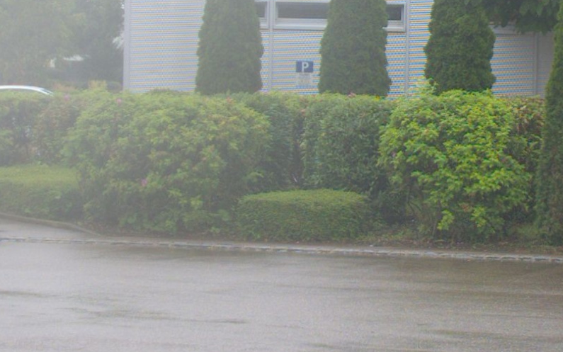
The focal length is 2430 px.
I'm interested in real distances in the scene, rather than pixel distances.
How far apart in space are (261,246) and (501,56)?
13429 mm

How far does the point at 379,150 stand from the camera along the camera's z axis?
29.3 m

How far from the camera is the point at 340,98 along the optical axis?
1388 inches

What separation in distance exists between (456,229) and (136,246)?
12.1ft

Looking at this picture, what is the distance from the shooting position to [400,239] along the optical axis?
1111 inches

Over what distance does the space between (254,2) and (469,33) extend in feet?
11.8

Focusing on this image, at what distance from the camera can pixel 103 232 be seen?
29.1m

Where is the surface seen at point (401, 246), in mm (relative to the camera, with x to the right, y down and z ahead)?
(1361, 792, 27564)

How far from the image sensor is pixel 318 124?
34.5 meters

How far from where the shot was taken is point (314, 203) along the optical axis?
28025 mm

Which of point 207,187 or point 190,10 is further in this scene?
point 190,10

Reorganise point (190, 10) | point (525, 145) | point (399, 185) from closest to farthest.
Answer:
1. point (525, 145)
2. point (399, 185)
3. point (190, 10)

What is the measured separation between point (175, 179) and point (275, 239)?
142cm

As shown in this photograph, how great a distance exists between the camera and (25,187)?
31.5 m

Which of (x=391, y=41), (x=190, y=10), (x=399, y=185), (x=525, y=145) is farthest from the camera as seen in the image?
(x=190, y=10)

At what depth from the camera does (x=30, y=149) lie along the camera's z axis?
34819 mm

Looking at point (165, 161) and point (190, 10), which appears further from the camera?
point (190, 10)

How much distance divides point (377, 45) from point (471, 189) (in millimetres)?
12930

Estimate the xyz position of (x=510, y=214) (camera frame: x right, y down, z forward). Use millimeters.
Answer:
(2589, 439, 27397)

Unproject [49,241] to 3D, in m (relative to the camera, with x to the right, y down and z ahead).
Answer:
(-2.68, 0.74, 28.04)

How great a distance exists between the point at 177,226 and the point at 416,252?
3631 millimetres

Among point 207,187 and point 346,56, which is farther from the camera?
point 346,56

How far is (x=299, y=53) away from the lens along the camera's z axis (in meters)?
42.7
